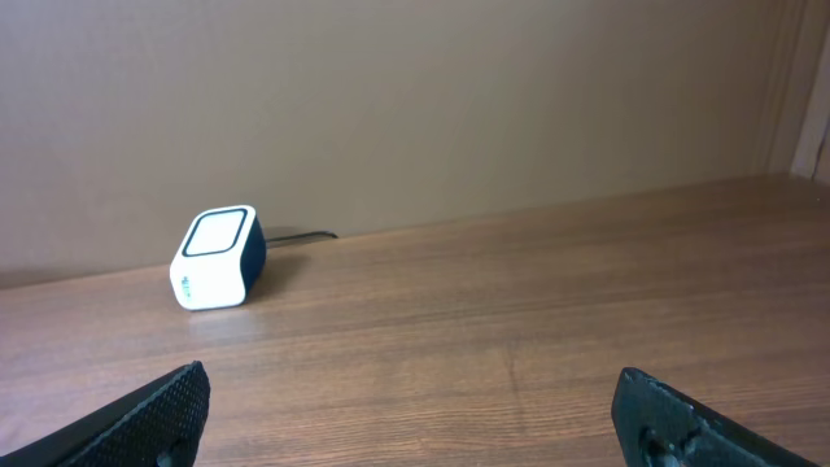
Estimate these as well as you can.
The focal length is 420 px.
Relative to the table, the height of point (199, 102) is 22.5 centimetres.
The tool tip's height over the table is 18.9 centimetres.
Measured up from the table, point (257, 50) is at 27.4 centimetres.
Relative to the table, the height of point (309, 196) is 7.0 centimetres.
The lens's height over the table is 25.9 centimetres.
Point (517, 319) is 0.0 centimetres above the table.
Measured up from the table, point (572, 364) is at 0.0 centimetres.
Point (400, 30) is 26.7 centimetres above the table.
